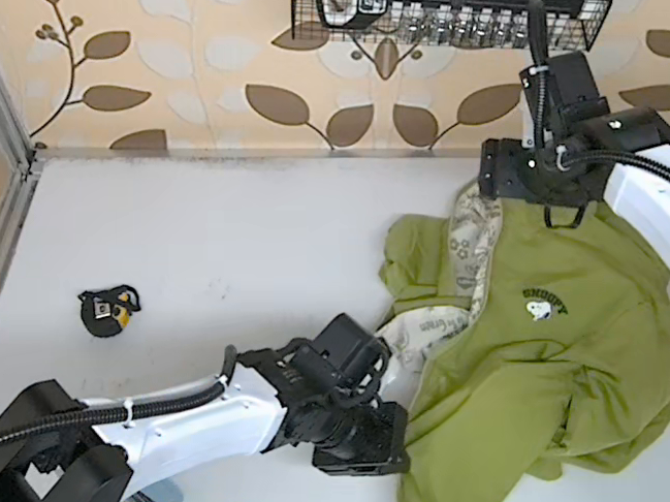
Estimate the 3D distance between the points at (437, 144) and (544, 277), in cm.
35.7
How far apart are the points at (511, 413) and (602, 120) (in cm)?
38.4
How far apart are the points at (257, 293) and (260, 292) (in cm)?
0.5
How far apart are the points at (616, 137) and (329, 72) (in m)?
0.58
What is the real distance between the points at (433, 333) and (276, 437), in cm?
38.3
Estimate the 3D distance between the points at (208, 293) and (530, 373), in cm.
44.7
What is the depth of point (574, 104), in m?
0.71
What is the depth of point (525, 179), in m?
0.81
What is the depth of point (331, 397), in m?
0.73
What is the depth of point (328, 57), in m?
1.12
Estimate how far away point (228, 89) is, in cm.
117.0
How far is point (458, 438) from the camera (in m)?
0.85
